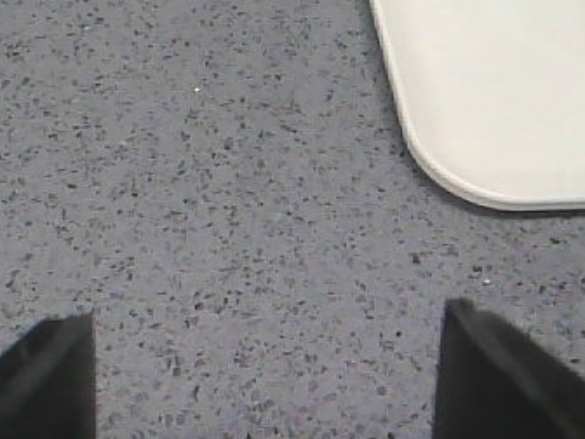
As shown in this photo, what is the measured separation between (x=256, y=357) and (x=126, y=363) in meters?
0.038

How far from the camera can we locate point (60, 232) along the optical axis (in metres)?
0.269

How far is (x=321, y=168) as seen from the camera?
0.297m

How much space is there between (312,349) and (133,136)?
0.319ft

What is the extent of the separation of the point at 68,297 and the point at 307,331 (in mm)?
73

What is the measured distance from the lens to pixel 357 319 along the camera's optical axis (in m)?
0.267

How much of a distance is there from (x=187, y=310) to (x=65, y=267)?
0.040m

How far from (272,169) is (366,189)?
3.3cm

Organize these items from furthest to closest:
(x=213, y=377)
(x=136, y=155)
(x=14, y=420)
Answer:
(x=136, y=155), (x=213, y=377), (x=14, y=420)

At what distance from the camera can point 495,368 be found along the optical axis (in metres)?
0.101

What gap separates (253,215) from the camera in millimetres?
283

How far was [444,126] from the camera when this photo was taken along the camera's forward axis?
0.313 meters

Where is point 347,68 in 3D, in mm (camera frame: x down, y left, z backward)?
(-58, -21, -324)

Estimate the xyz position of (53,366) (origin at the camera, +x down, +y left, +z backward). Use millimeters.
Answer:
(16, 27, -96)

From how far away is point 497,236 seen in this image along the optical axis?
0.955 ft

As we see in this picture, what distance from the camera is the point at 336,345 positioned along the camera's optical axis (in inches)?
10.30

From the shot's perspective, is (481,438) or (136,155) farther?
(136,155)

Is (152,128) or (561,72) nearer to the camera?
(152,128)

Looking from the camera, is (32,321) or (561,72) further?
(561,72)

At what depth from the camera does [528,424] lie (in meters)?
0.093

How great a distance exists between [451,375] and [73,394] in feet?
0.160

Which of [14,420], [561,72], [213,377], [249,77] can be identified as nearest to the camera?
[14,420]

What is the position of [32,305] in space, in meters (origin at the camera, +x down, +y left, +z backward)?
(0.026, 0.078, -0.255)
